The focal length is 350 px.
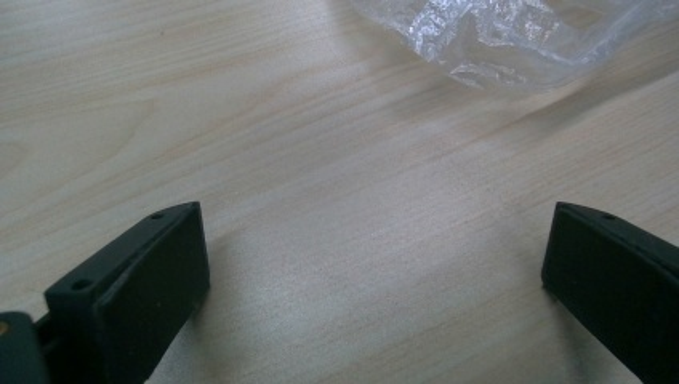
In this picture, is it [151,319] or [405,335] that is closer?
[151,319]

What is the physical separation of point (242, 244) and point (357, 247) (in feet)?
0.117

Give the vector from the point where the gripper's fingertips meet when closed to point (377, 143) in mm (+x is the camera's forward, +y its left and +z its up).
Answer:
(10, -4, 25)

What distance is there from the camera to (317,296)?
0.330 ft

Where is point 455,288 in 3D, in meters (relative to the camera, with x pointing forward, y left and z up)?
(0.102, -0.034, -0.028)

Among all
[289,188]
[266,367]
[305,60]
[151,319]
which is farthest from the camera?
[305,60]

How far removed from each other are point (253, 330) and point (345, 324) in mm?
26

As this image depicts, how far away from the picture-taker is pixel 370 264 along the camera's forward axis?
0.344ft

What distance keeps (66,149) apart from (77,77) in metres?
0.035

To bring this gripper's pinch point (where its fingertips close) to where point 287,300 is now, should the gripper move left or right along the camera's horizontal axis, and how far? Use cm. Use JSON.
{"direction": "left", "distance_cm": 2.5}

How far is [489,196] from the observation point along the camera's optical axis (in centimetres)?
11.5

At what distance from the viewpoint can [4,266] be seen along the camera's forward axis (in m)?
0.104

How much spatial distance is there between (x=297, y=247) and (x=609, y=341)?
78 mm

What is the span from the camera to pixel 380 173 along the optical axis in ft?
0.389

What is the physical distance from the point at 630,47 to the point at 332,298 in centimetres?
15.8

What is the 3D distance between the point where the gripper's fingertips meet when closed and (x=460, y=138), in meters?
0.045

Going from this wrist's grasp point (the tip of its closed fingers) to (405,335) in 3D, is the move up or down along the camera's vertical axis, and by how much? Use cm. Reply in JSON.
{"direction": "down", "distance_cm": 3.2}

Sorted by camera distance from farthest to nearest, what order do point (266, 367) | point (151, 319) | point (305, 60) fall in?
point (305, 60) > point (266, 367) > point (151, 319)

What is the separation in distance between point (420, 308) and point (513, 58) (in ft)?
0.341

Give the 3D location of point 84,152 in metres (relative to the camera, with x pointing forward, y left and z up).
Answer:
(0.122, 0.090, 0.014)

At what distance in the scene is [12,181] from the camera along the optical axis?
0.383 ft

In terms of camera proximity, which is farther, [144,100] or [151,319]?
[144,100]

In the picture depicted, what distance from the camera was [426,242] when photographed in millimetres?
108

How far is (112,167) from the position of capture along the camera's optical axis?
0.391ft

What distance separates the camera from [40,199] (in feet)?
0.374

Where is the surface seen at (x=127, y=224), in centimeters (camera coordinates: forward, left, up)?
(11.0, 6.8, -1.0)

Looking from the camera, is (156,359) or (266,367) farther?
(266,367)
